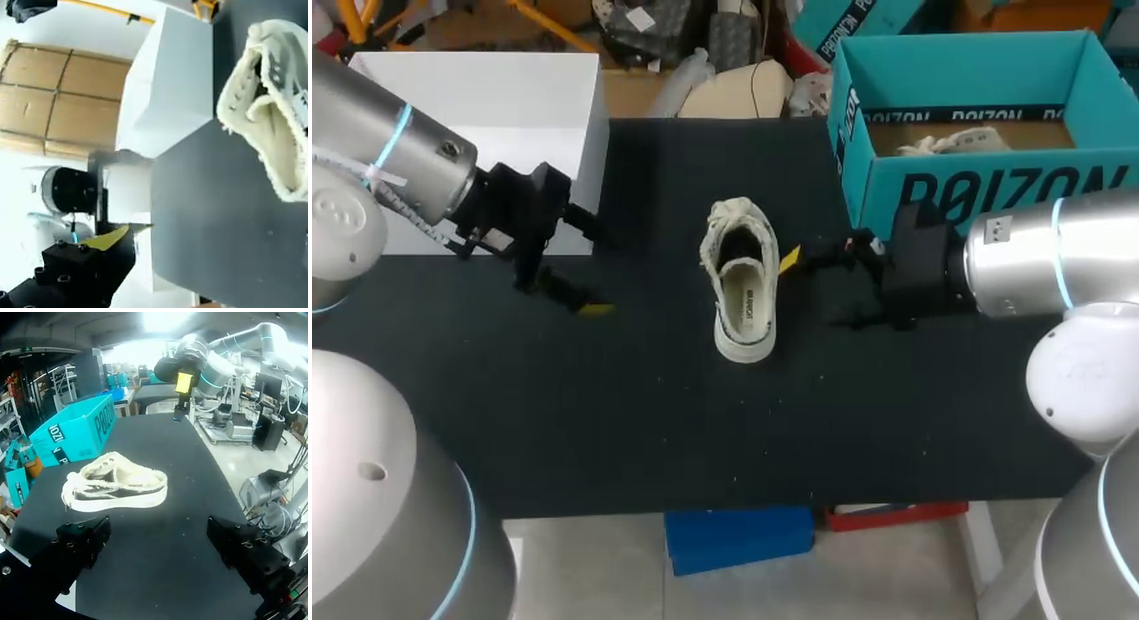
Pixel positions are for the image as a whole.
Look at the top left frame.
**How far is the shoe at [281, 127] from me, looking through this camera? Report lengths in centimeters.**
About 24.3cm.

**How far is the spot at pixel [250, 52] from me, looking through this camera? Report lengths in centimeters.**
About 25.0cm.

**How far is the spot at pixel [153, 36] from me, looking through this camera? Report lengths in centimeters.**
About 60.4cm.

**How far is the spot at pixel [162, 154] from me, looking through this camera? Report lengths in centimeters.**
About 73.4cm.

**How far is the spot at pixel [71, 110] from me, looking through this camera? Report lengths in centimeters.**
About 152.6cm.

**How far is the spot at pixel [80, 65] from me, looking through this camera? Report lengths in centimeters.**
About 163.3cm.

